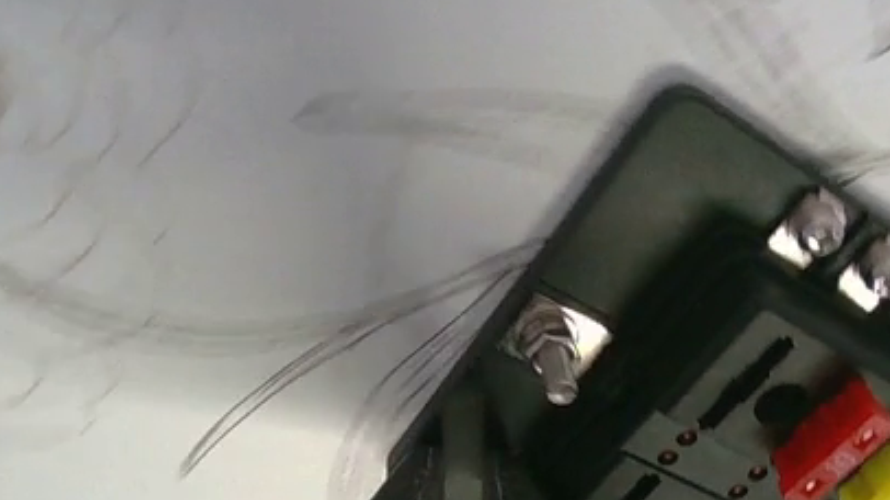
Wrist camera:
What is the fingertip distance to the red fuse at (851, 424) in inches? roughly 2.7 inches
